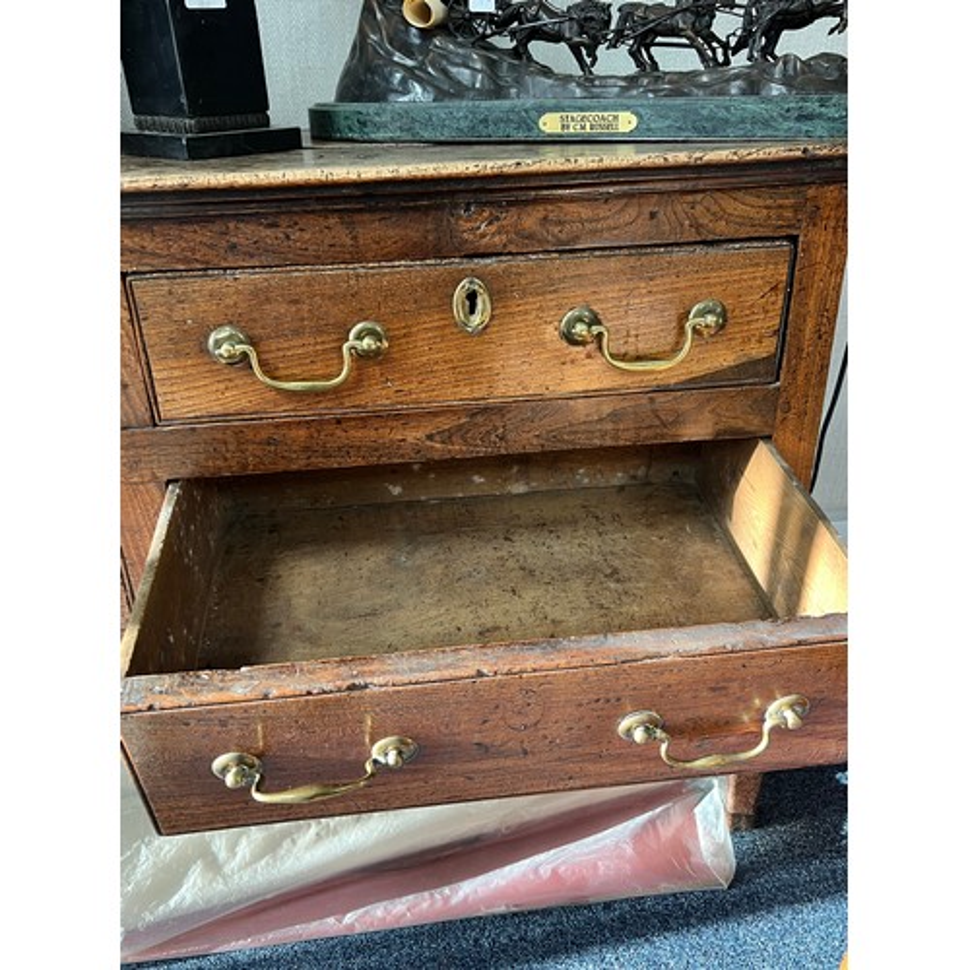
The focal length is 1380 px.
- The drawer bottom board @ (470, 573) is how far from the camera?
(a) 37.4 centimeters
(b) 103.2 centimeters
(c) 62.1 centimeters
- (b) 103.2 centimeters
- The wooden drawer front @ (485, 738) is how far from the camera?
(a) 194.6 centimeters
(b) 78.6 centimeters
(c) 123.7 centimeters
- (b) 78.6 centimeters
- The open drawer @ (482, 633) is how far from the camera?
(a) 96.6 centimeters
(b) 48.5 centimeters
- (a) 96.6 centimeters
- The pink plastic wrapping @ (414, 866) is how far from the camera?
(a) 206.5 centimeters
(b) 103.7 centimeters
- (b) 103.7 centimeters
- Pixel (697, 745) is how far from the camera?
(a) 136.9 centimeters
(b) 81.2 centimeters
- (b) 81.2 centimeters
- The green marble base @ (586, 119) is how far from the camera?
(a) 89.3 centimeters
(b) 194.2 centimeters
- (a) 89.3 centimeters
